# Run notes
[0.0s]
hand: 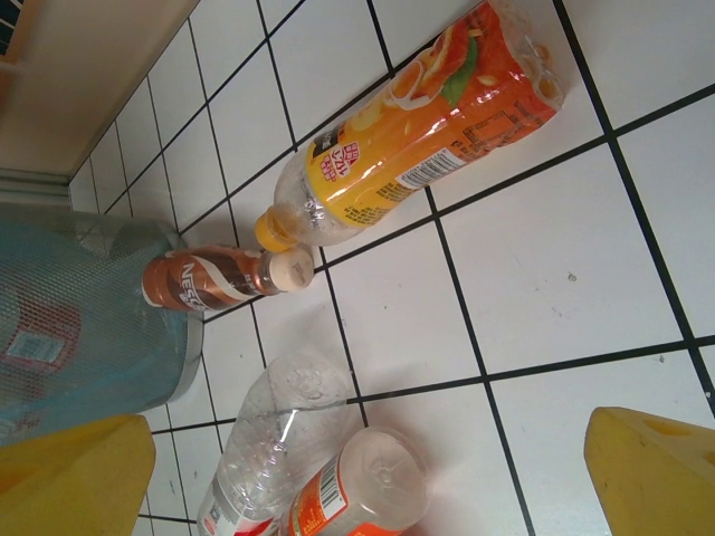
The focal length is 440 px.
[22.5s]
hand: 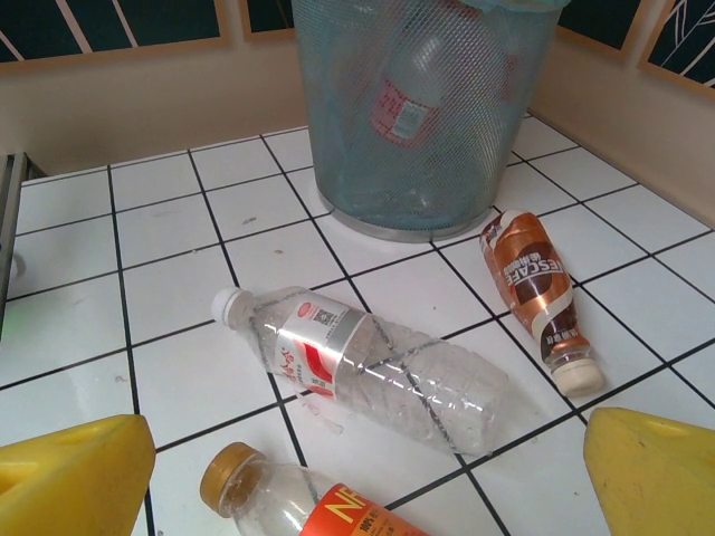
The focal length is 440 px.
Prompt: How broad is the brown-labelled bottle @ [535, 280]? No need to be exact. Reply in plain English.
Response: Around 0.05 m across.

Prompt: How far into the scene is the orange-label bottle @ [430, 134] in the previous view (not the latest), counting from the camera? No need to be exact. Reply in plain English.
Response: 0.21 m or so.

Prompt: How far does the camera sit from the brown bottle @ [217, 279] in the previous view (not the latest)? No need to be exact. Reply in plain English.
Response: I'd say 0.34 m.

